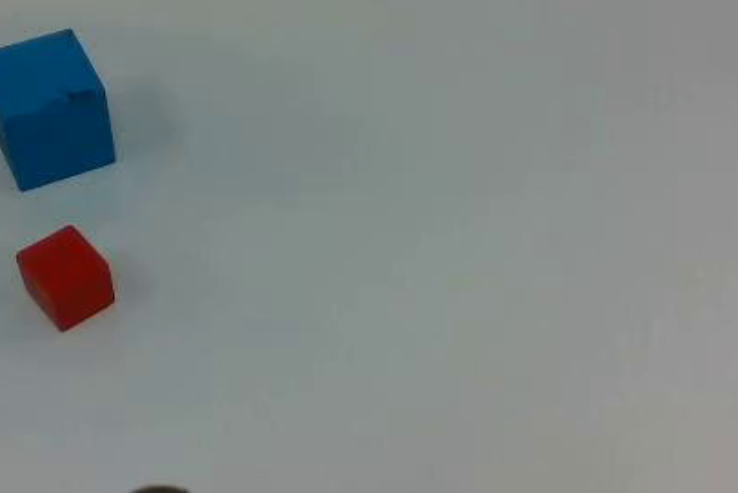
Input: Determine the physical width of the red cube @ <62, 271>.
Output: 0.033 m
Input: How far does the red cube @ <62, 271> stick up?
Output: 0.027 m
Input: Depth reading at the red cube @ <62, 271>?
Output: 0.465 m
